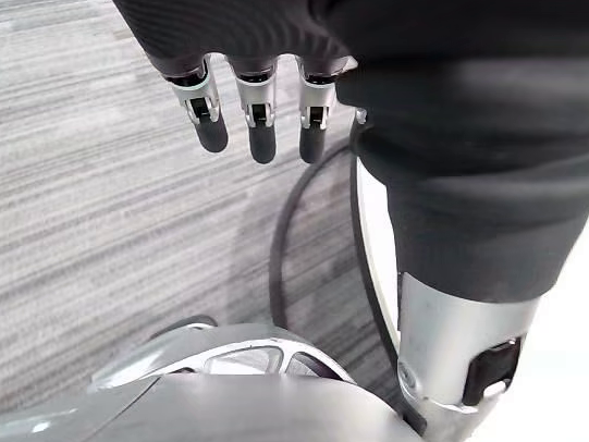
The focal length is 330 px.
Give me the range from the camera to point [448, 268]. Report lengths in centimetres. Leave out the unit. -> 7.0
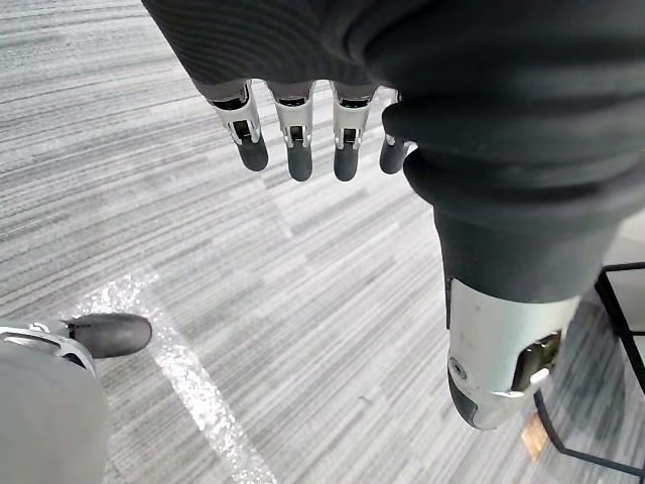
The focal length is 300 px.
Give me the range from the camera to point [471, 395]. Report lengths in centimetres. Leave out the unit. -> 9.6
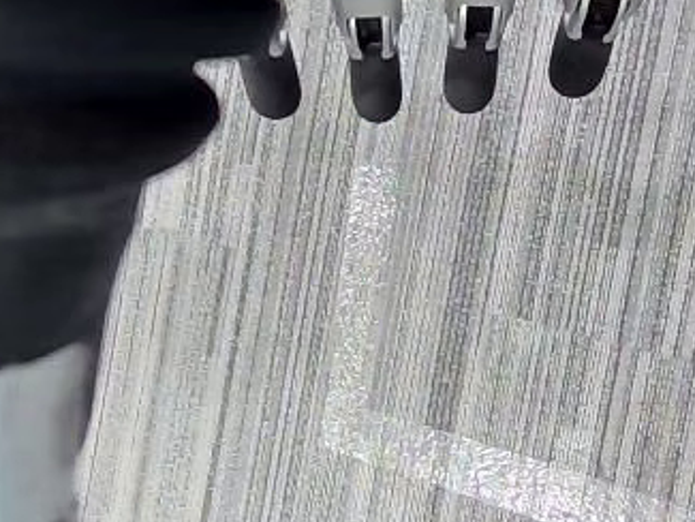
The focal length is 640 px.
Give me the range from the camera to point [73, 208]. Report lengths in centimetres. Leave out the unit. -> 5.9
